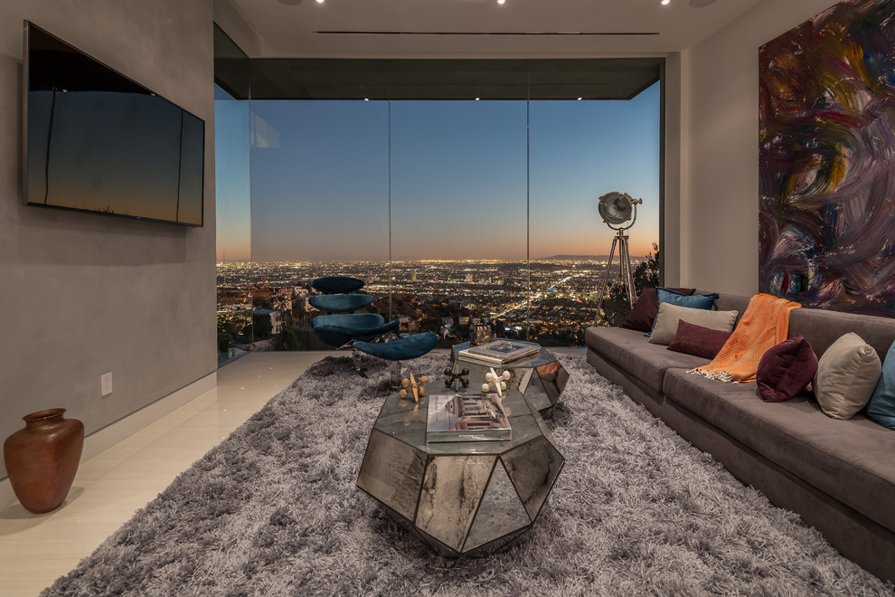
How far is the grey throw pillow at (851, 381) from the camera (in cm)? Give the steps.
Edge pixels: (848, 332), (847, 419)
Actual size ≈ 35.1 cm
Size in the image = √((848 − 847)² + (419 − 332)²) = 87 px
Focal length ≈ 430 px
Depth = focal length × actual size / size in the image = 430 × 35.1 / 87 = 173.5 cm
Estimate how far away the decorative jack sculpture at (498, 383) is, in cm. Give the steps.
Edge pixels: (506, 370), (498, 395)
Actual size ≈ 12.2 cm
Size in the image = √((506 − 498)² + (395 − 370)²) = 26 px
Depth = focal length × actual size / size in the image = 430 × 12.2 / 26 = 201.8 cm
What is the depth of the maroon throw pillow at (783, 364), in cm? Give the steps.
Edge pixels: (757, 387), (817, 357)
Actual size ≈ 30.8 cm
Size in the image = √((817 − 757)² + (387 − 357)²) = 67 px
Depth = focal length × actual size / size in the image = 430 × 30.8 / 67 = 197.7 cm
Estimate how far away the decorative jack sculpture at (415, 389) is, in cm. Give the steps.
Edge pixels: (424, 375), (417, 403)
Actual size ≈ 12.9 cm
Size in the image = √((424 − 417)² + (403 − 375)²) = 29 px
Depth = focal length × actual size / size in the image = 430 × 12.9 / 29 = 191.3 cm
